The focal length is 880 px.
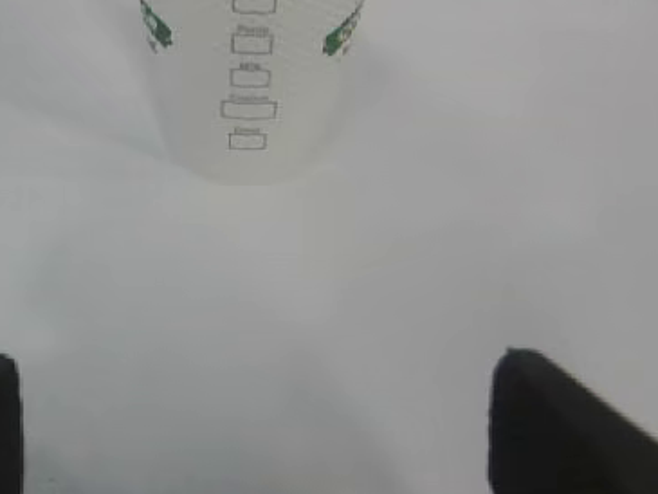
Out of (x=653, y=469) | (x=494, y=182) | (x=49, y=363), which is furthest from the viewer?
(x=494, y=182)

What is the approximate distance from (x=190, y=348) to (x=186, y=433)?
26 mm

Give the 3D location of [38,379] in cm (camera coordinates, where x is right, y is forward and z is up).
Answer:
(-7.4, 22.2, -3.4)

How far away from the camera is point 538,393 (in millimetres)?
108

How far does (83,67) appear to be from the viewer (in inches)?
12.69

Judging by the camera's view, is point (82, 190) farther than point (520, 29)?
No

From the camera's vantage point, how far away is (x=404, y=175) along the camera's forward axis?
306 millimetres

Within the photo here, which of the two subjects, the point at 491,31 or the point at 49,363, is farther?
the point at 491,31

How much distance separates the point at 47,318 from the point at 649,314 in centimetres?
17.4

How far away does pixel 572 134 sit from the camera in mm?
338

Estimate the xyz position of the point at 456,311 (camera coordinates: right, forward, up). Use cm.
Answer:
(3.7, 26.5, -1.8)

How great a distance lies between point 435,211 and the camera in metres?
0.29

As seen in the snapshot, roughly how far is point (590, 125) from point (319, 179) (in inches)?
4.45

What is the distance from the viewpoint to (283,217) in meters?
0.28

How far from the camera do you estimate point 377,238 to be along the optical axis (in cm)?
28.2

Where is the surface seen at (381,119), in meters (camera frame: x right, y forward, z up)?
(0.019, 0.327, 0.047)

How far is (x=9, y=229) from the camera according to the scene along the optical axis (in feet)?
0.84

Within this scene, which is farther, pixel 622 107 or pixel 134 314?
pixel 622 107

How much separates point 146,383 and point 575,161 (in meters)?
0.18

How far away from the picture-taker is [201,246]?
26.7 cm

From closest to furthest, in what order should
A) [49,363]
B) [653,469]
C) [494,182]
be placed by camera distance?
[653,469], [49,363], [494,182]

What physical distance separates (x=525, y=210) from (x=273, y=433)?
0.12 metres

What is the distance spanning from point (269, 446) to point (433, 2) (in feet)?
0.79
